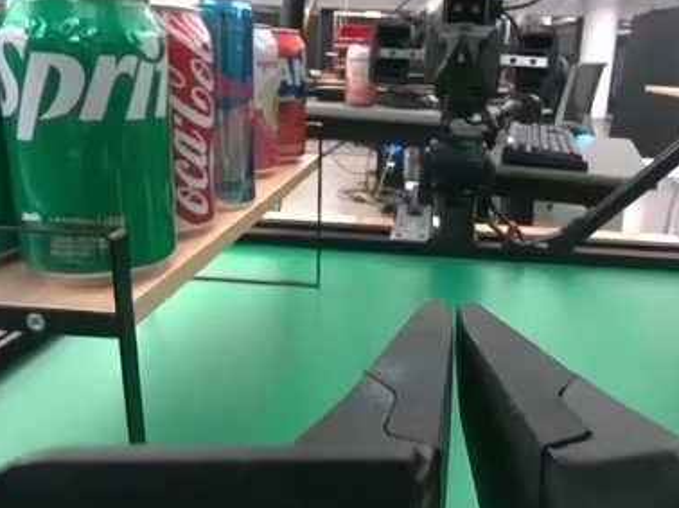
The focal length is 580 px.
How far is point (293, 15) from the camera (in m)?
1.227
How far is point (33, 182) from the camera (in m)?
0.239
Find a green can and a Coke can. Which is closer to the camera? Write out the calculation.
Green can: at (81, 45), depth ≈ 22.8 cm
Coke can: at (290, 40), depth ≈ 57.0 cm
Comparison: 22.8 < 57.0
Answer: green can
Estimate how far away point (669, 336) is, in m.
0.603
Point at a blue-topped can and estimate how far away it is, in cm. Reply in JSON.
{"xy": [229, 13], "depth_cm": 37.2}
